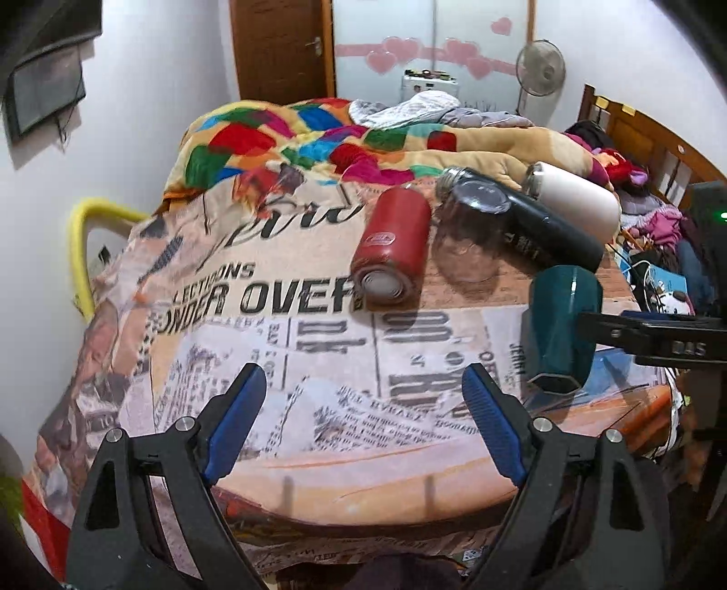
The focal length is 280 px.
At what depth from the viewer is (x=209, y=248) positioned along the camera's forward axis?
481 millimetres

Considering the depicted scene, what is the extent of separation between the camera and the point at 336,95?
1653 mm

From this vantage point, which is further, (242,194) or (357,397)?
(242,194)

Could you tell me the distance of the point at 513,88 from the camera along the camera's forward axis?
1504 millimetres

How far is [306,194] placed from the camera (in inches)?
18.44

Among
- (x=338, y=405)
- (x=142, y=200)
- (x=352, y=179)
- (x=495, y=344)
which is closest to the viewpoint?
(x=338, y=405)

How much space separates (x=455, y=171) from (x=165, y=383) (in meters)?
0.395

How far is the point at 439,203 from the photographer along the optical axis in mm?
327

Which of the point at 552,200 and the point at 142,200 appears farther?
the point at 142,200

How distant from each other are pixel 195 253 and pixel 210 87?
7.162ft

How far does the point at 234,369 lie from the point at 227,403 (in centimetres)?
14.9

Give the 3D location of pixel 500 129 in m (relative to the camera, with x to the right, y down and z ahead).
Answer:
(0.366, -0.440, 0.592)

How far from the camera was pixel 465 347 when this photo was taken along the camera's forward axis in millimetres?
218

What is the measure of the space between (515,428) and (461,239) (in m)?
0.193

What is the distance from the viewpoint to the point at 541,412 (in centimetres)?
17.5

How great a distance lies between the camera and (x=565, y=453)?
5.3cm

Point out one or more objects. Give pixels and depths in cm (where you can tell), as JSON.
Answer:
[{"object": "red bottle", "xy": [392, 247], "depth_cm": 20.8}, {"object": "fan", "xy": [541, 68]}, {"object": "clear glass", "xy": [473, 236]}, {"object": "teal cup", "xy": [561, 327], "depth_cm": 16.2}, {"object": "black flask", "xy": [536, 227], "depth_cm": 23.9}, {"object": "newspaper-print cloth", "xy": [282, 345], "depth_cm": 22.6}]

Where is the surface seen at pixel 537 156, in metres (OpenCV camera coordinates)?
(0.436, -0.344, 0.546)
